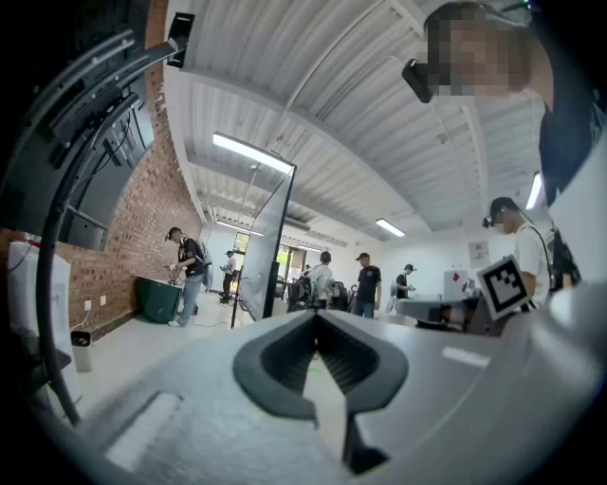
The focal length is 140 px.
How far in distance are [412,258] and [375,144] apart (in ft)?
10.284

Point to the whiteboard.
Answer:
[267,249]

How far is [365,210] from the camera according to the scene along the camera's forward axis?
3.018 meters

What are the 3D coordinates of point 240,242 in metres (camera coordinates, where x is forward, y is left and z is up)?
(4.340, 2.099, -0.029)

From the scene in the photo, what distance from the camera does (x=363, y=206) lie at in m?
2.843

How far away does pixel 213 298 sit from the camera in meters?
3.455

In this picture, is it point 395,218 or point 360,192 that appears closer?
point 360,192

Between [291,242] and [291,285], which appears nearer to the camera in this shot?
[291,285]

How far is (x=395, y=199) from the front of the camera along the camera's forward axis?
7.941 ft

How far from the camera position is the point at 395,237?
3.826 meters

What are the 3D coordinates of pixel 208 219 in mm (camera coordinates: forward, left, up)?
(3909, 3032, 680)

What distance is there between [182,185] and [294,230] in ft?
9.296

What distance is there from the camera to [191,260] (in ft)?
5.217

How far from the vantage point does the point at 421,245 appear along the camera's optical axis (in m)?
3.148

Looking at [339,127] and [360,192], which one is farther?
[360,192]

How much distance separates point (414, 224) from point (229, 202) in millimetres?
4751

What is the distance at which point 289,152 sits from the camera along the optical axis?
1.851 m

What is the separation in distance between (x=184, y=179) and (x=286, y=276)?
3437 millimetres
